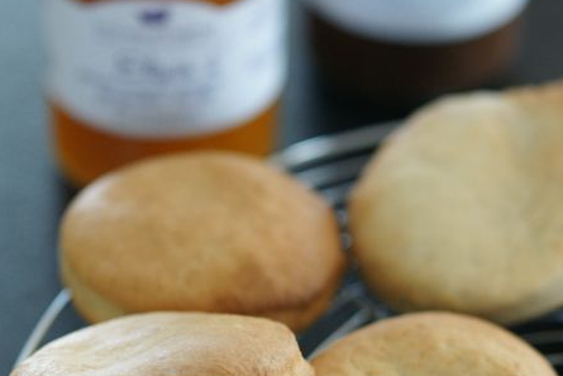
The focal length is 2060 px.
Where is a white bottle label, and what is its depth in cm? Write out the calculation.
Position in the image: (166, 61)
Edge pixels: (47, 63), (285, 56)
Apparent size = √((285 − 47)² + (63 − 56)²) = 238 px
True size ≈ 6.1 cm
Depth = focal length × true size / apparent size = 2060 × 6.1 / 238 = 52.8 cm
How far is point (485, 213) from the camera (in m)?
0.49
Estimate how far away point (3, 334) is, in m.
0.53
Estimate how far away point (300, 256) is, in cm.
48.4
